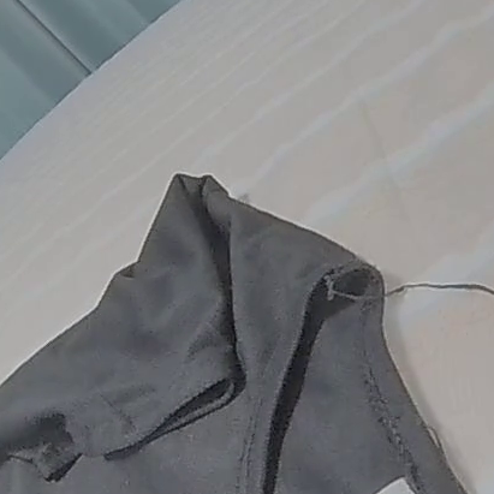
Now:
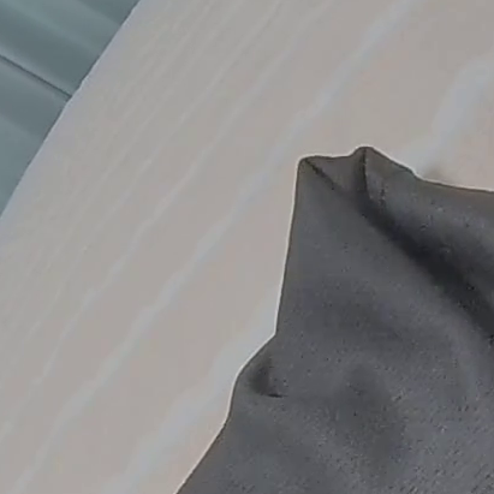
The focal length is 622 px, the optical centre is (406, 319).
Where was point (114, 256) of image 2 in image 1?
[82, 209]
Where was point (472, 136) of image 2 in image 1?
[264, 182]
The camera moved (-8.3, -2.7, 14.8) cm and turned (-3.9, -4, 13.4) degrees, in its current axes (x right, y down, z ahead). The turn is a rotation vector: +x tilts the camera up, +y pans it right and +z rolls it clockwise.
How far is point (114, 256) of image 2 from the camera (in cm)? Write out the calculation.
In image 1: (82, 209)
Lens distortion: too large to triangulate
Estimated depth ≈ 34.1 cm
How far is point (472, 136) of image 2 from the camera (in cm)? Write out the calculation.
In image 1: (264, 182)
Lens distortion: small
With the camera's turn undone = (264, 182) rotated by (3.9, 4, -13.4) degrees = (274, 172)
Parallax in x = 274 - 472 = -198 px
Pixels from centre = 274 - 406 = -132 px
Depth = (focal length · move right - pixels from centre · move ahead) / parallax = (622 · (-8.3) - (-132) · 14.8) / (-198) = (-5162.6 - (-1953.6)) / (-198) = -3209 / (-198) = 16.2 cm
